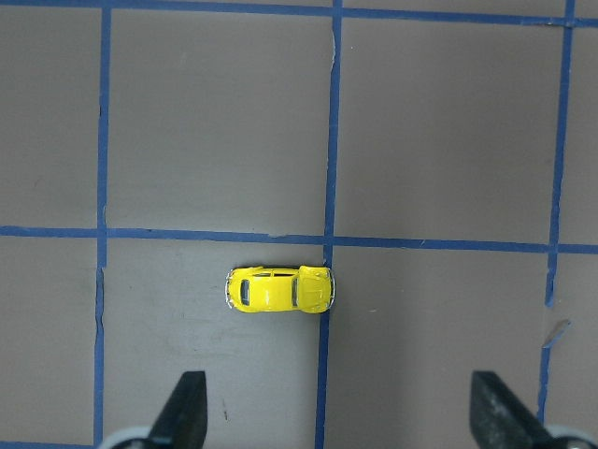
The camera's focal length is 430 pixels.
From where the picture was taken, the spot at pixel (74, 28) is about 45 centimetres away.
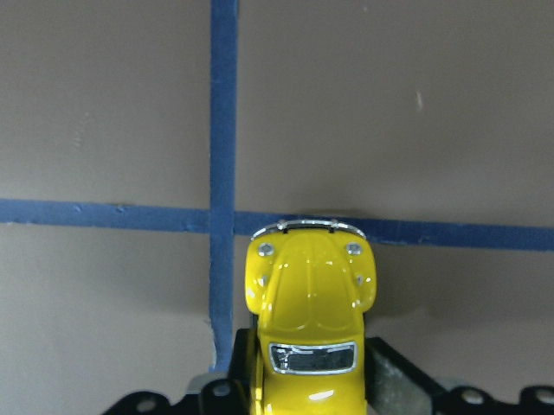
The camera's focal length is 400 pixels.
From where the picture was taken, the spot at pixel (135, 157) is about 16 centimetres away.
